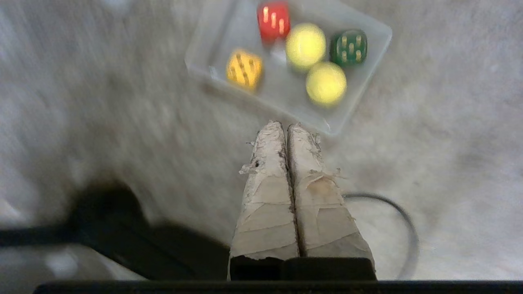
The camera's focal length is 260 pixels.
Query: With the camera looking straight north, which compass direction, east or west, leads from the yellow die seen at column 244, row 70 toward the dark green die seen at column 349, row 40? Answer in JSON.
Result: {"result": "east"}
Query: A scanner reads this picture one horizontal line at a time, beginning with the bottom line. Which of the yellow die seen at column 244, row 70 or the red die seen at column 280, row 21 does it reach first? Answer in JSON.
Result: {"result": "the yellow die"}
